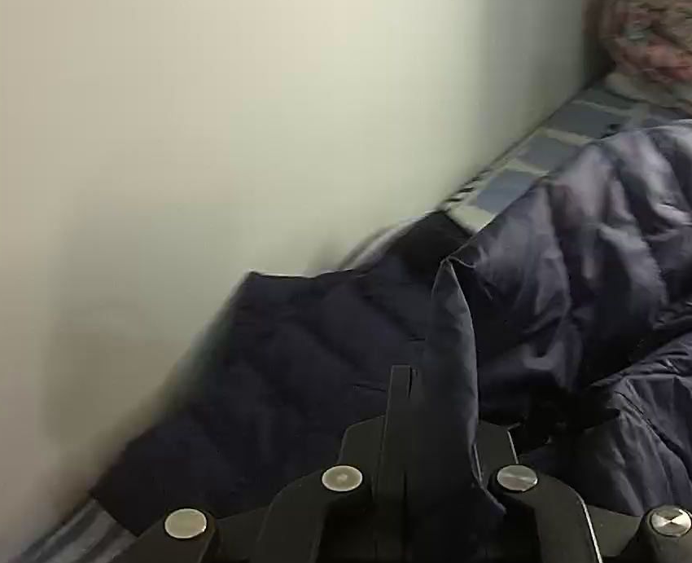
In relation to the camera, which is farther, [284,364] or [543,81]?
[543,81]

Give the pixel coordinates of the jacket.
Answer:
(656, 269)

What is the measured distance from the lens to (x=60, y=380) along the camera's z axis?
26.2 centimetres

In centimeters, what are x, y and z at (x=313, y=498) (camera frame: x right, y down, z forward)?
(-0.6, 3.4, 7.4)

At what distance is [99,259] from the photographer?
0.26m

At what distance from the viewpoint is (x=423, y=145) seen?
1.549 feet

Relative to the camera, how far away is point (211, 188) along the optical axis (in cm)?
30.8

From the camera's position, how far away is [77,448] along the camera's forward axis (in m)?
0.28

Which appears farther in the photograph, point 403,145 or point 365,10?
point 403,145

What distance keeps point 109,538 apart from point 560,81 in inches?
32.26

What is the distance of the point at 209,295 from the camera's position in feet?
1.09

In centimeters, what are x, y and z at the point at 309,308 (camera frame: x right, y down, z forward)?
(-2.6, 1.9, 35.5)

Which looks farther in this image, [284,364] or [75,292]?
[284,364]

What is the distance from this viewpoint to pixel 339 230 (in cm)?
41.7

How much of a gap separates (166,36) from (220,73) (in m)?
0.04

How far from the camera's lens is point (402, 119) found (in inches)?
17.06

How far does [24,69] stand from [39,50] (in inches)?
0.47

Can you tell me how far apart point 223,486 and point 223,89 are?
23.6 centimetres
